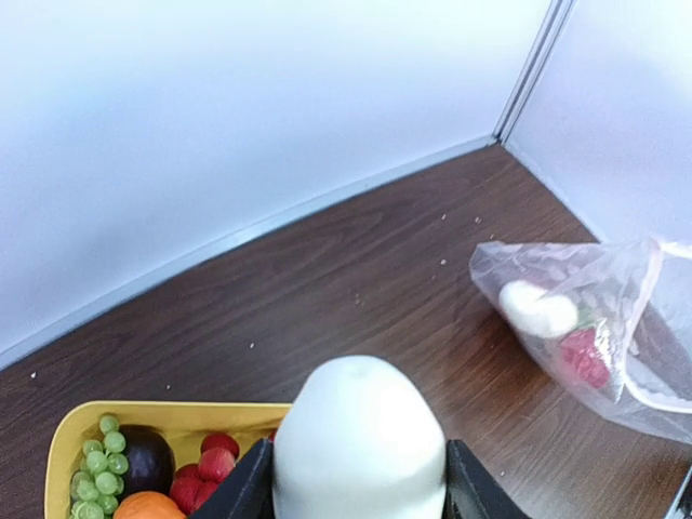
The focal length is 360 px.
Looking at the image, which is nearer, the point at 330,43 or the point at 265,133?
the point at 330,43

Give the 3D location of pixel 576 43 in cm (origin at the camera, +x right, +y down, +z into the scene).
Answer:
(40.2, -41.1, 48.7)

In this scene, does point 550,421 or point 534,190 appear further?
point 534,190

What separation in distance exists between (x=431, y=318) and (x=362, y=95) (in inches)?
11.90

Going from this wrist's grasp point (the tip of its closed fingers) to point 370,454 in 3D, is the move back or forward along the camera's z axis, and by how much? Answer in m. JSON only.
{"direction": "back", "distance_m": 0.020}

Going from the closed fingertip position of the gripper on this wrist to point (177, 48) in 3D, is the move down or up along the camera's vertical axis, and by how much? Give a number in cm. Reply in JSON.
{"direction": "up", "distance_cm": 25.0}

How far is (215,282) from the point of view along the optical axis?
441 millimetres

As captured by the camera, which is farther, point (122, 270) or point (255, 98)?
point (122, 270)

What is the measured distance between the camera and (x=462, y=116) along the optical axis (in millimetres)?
604

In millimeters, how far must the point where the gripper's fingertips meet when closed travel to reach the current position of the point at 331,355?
324

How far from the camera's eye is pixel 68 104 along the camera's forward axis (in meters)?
0.224

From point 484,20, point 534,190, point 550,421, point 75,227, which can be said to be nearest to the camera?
point 75,227

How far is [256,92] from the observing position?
1.132 ft

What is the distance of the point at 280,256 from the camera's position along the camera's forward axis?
1.558ft

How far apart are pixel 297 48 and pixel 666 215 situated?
65.0cm

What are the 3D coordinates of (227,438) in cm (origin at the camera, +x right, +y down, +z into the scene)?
(-12.4, 16.3, 31.3)

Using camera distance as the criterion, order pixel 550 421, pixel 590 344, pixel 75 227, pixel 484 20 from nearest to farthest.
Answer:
pixel 590 344, pixel 75 227, pixel 550 421, pixel 484 20

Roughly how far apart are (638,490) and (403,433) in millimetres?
549

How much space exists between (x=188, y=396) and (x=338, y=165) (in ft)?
1.222

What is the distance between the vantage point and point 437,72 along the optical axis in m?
0.478

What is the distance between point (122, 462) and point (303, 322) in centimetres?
25.6

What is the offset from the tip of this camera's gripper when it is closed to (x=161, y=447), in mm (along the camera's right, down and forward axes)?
(-183, 113, 189)

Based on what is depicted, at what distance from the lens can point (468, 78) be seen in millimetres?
526

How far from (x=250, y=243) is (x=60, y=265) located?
254 millimetres

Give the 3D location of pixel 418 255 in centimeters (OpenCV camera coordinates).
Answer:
(9.0, -2.1, 50.5)

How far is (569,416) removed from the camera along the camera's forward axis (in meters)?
0.400

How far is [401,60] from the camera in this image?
42.1 cm
